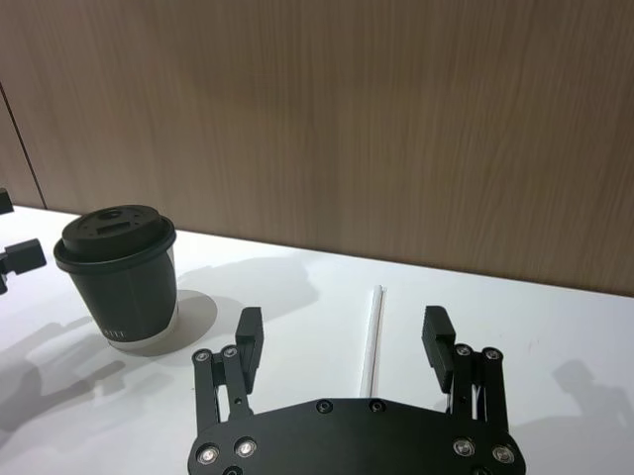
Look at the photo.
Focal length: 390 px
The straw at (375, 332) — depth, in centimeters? 36.0 cm.
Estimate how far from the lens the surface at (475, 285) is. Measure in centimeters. 42.5 cm.
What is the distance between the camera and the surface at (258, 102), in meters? 0.430 m.
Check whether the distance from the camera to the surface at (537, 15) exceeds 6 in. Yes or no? Yes.
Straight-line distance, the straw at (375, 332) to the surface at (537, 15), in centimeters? 29.8 cm.
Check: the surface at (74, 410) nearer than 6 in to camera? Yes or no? No.
